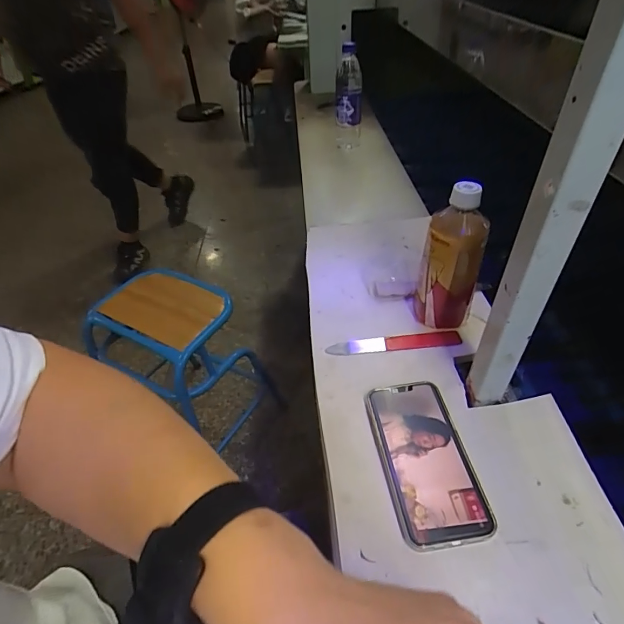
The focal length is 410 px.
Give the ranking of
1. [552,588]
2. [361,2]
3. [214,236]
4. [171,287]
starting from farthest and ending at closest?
1. [214,236]
2. [361,2]
3. [171,287]
4. [552,588]

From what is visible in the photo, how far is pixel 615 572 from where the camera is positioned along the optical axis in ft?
1.076

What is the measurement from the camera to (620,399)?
1.750ft

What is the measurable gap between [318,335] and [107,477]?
325 millimetres

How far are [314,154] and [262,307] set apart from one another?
0.697 metres

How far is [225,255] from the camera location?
6.219 feet

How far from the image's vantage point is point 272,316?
1.557 meters

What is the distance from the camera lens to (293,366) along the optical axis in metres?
1.387

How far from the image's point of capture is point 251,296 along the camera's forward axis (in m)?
1.702

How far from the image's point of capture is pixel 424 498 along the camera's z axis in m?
0.367

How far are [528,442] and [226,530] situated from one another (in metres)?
0.341

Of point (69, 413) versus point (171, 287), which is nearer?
point (69, 413)

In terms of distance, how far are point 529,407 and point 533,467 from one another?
0.065 meters

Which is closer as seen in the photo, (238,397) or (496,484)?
(496,484)

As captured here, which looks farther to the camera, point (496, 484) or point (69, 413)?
point (496, 484)

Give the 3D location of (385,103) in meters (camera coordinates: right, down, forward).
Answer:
(0.214, -0.605, 1.179)

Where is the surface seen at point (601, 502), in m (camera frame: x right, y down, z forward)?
(0.261, 0.172, 0.366)

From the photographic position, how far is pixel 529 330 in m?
0.368

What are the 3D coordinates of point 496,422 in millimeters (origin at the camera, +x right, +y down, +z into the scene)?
(195, 117, 427)

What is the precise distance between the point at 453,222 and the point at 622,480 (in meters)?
0.344

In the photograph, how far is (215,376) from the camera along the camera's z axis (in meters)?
0.954

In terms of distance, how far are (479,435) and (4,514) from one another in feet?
1.682

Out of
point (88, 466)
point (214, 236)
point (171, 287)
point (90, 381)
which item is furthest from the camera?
point (214, 236)
